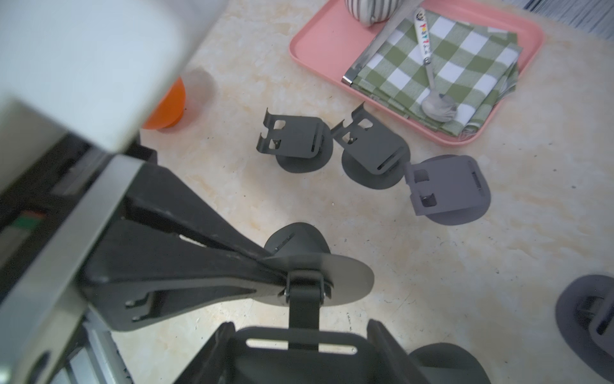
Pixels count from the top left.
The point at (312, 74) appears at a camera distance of 33.9 centimeters.
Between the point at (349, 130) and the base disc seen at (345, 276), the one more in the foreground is the base disc seen at (345, 276).
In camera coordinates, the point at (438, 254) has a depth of 23.5 centimeters.
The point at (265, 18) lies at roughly 39.4 centimeters from the camera.
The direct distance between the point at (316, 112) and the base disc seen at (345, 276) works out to 25.9 centimeters.
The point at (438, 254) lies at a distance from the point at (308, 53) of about 33.2 centimeters.
